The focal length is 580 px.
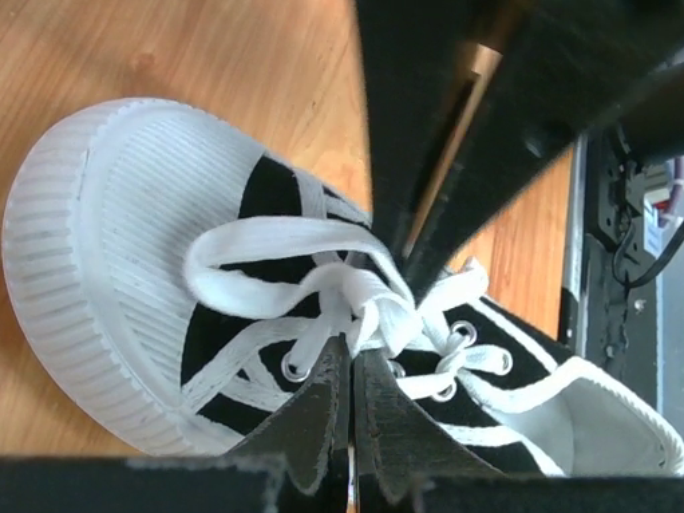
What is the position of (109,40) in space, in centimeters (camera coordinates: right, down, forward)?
(-7.5, -6.9, 19.1)

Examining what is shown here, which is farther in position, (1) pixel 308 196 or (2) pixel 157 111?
(1) pixel 308 196

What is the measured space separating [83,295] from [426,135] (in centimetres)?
8.5

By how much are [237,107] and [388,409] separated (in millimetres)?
153

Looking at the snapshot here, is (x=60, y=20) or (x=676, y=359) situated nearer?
(x=60, y=20)

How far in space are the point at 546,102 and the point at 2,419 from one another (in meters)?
0.151

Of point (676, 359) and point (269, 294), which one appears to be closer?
point (269, 294)

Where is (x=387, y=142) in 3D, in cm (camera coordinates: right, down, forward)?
(0.9, -2.2, 11.4)

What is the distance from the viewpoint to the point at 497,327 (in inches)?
7.31

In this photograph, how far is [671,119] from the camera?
1.273 ft

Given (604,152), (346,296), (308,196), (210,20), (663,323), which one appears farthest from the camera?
(663,323)

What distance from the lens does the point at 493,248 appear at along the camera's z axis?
1.009 ft

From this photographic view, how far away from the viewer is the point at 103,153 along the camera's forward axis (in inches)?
5.51

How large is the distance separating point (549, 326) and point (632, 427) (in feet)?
0.361

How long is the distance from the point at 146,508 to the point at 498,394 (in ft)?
0.517

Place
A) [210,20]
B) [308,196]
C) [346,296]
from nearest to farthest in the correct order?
1. [346,296]
2. [308,196]
3. [210,20]

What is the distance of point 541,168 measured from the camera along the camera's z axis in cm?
10.5

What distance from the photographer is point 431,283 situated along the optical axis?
13.9 centimetres

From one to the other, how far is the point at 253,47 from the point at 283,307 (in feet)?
0.416

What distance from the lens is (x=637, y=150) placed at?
41.3 centimetres

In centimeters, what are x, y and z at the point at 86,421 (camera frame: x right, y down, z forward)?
(-7.2, 4.7, 16.4)

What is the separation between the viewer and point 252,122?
222mm

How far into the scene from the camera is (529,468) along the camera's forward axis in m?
0.177
